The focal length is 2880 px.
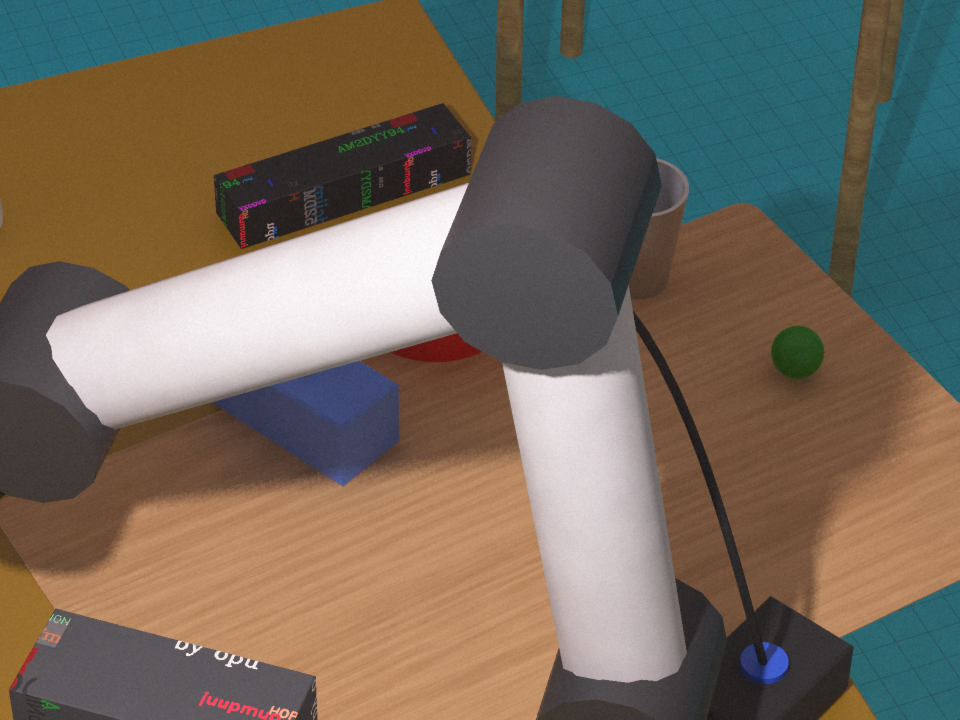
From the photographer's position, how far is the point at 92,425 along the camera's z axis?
1574mm

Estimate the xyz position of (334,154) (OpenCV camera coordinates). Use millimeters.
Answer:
(-108, -153, 2141)

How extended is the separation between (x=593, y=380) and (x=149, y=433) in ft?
1.988

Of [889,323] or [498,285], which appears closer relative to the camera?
[498,285]

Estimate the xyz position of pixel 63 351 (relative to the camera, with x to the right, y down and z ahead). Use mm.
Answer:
(-227, -5, 1572)

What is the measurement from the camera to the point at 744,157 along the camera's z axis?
133.79 inches

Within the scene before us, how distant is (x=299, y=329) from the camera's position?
4.860ft

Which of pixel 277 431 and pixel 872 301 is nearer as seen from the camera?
pixel 277 431

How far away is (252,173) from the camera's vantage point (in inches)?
83.64

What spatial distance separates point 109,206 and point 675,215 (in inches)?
17.05

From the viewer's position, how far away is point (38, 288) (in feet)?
5.304

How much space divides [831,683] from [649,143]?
1.686 metres

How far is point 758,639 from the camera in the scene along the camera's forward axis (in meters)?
1.739

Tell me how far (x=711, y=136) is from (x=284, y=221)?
1378 millimetres

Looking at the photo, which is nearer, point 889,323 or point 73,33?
point 889,323

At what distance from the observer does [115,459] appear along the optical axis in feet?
6.438

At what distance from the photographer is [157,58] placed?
2.285 metres
